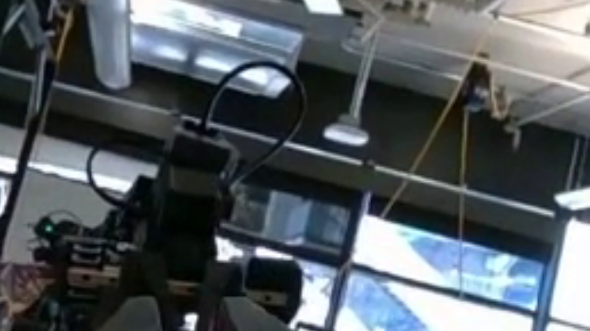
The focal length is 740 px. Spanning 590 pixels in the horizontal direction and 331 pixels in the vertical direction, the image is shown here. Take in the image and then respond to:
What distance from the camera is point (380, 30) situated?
4104mm

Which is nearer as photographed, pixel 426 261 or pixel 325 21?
pixel 325 21

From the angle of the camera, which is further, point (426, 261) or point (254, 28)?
point (426, 261)

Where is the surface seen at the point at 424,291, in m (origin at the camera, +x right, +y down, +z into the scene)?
(0.732, 0.744, 4.573)

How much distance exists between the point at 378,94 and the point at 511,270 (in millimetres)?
1290

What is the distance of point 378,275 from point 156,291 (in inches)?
161.10

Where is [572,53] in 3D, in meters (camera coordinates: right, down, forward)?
(1.290, -0.526, 3.943)

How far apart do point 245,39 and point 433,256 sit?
170.9 centimetres

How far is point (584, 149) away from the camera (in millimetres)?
4784

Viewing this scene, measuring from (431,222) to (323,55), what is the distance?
3.863 ft

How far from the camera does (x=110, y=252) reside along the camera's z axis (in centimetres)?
54.0

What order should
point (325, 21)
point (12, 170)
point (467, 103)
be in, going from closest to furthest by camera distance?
point (12, 170)
point (325, 21)
point (467, 103)

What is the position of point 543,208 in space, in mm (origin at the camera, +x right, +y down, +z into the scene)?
(1401, 264, 4695)

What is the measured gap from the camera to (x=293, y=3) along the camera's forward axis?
152.39 inches

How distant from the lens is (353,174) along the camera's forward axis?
4609 millimetres

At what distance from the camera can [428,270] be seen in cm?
460.4

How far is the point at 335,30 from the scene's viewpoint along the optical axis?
3960mm

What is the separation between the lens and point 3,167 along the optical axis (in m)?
3.504

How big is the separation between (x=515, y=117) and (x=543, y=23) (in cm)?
88.9

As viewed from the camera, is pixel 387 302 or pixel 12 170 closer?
pixel 12 170

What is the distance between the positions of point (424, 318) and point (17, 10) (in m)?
2.868

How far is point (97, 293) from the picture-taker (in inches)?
21.37

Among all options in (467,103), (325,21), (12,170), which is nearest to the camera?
(12,170)
